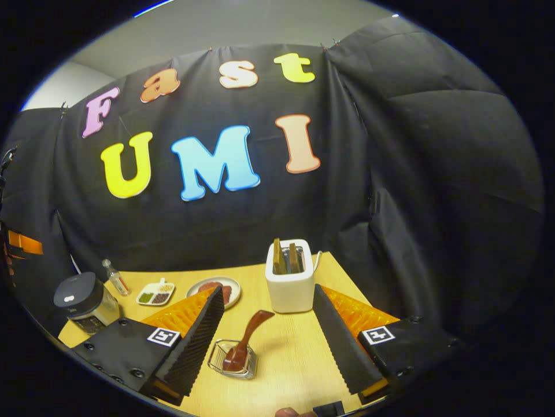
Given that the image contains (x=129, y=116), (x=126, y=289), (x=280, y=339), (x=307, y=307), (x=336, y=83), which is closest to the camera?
(x=280, y=339)

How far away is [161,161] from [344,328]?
2.893 ft

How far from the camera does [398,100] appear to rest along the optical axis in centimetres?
51.0

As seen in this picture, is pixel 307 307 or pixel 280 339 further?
pixel 307 307

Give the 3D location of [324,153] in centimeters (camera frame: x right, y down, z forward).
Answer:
(22.7, -29.6, 83.4)

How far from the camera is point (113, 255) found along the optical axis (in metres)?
0.69

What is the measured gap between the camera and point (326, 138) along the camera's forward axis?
82.6 cm

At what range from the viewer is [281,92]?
2.469 feet

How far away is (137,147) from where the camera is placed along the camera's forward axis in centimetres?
63.4

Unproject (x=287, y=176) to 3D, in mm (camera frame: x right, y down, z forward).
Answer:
(43, -160, 810)

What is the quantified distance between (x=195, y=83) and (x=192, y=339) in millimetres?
1040

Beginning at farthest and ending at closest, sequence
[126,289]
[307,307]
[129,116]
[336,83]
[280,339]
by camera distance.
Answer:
[336,83] → [129,116] → [126,289] → [307,307] → [280,339]

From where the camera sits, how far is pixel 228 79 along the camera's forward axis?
2.243 ft

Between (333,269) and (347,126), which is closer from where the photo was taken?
(333,269)

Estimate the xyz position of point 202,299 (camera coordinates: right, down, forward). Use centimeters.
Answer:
(-5.3, 7.3, 11.0)

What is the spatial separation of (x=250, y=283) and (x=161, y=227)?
0.50 meters

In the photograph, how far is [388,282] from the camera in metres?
0.71

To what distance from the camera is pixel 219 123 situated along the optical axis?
2.349 ft

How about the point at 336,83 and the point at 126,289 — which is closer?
the point at 126,289

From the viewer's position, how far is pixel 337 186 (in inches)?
33.48

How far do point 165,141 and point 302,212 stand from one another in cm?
73.5

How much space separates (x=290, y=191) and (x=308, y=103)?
0.52 m

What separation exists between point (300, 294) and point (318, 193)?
559 millimetres
